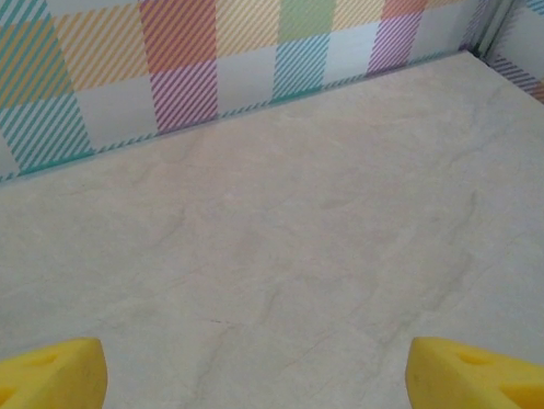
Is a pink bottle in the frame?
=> No
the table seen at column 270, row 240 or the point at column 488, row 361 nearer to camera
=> The point at column 488, row 361
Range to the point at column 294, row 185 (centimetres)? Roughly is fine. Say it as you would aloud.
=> Fifty-two centimetres
